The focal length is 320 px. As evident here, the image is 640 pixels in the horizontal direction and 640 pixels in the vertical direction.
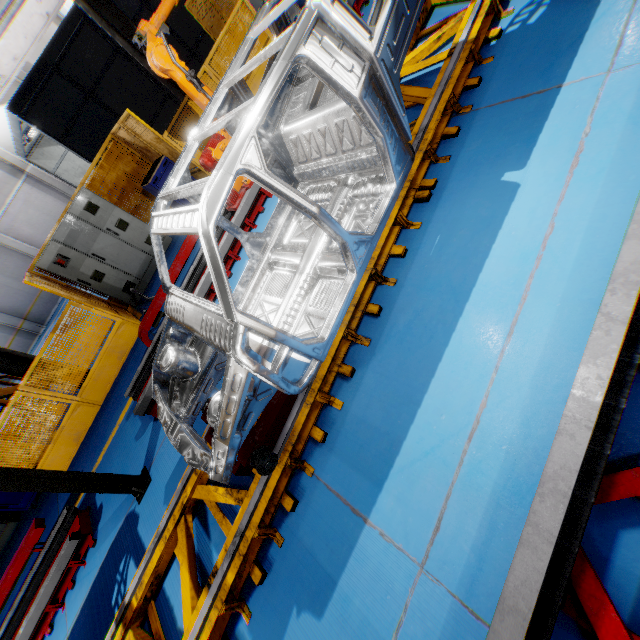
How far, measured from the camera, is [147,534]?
13.8ft

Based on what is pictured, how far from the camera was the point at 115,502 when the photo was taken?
5.11 m

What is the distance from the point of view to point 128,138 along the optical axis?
797cm

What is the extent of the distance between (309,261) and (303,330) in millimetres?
754

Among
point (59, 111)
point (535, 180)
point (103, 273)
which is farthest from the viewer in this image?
point (59, 111)

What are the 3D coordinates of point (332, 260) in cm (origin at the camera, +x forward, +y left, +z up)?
(327, -13, 61)

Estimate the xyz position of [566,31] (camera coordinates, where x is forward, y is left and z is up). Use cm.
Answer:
(299, -231, 270)

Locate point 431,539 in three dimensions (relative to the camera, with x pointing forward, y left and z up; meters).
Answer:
(2.12, -0.74, -1.45)

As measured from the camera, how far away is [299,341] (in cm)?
245

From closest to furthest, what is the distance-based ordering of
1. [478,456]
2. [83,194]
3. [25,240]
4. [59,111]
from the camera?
[478,456] → [83,194] → [59,111] → [25,240]

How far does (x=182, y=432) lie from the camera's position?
9.15 feet

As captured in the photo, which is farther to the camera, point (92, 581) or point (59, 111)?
point (59, 111)

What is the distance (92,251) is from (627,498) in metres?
9.67

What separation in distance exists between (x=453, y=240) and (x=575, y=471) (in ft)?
6.58

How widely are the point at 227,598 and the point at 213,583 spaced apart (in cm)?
17

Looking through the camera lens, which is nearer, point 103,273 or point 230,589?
point 230,589

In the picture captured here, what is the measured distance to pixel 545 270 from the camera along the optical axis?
90.7 inches

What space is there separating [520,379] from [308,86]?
12.3ft

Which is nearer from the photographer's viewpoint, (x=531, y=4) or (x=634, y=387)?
(x=634, y=387)

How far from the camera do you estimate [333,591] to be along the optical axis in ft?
7.85

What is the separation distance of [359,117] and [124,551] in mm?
5943

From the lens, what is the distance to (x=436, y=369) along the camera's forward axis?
2.54m

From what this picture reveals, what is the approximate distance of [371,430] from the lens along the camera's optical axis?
270 centimetres
